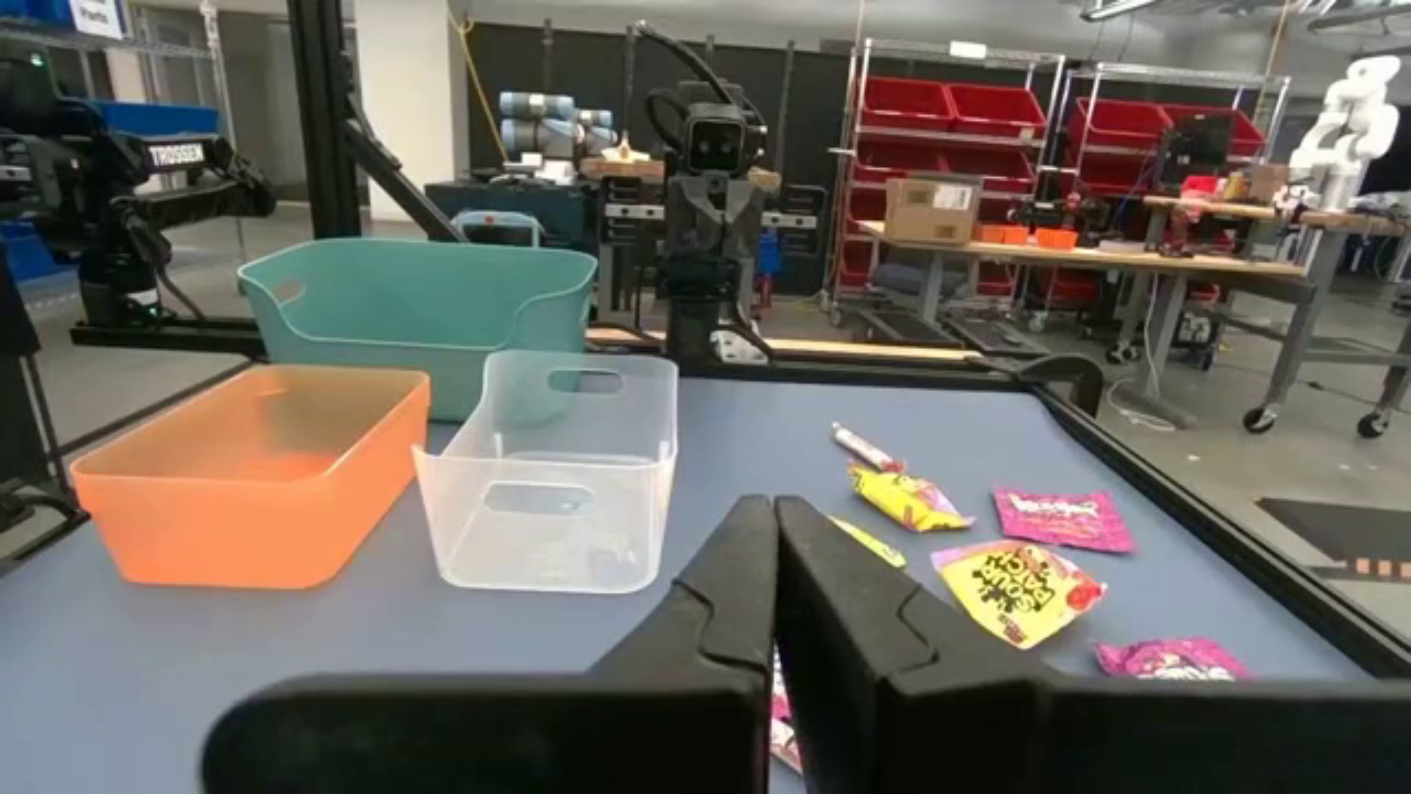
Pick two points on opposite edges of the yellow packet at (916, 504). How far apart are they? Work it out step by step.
True size ≈ 8.9 cm
Opposite edges: (849, 470), (965, 529)
Size in pixels = √((965 - 849)² + (529 - 470)²) = 130 px
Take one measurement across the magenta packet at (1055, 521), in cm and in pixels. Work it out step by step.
True size ≈ 8.7 cm
Opposite edges: (1001, 520), (1122, 523)
Size in pixels = √((1122 - 1001)² + (523 - 520)²) = 121 px
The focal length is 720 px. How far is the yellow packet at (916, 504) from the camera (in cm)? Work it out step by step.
Depth = focal length × true size / size in pixels = 720 × 8.9 / 130 = 49.3 cm
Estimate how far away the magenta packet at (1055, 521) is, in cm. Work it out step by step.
Depth = focal length × true size / size in pixels = 720 × 8.7 / 121 = 51.8 cm
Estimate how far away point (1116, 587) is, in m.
0.43
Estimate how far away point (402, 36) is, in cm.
418.0
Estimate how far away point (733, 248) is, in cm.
53.3
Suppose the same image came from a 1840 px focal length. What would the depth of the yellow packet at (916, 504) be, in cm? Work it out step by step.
Depth = focal length × true size / size in pixels = 1840 × 8.9 / 130 = 126.0 cm
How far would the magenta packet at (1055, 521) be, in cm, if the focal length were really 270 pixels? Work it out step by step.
Depth = focal length × true size / size in pixels = 270 × 8.7 / 121 = 19.4 cm
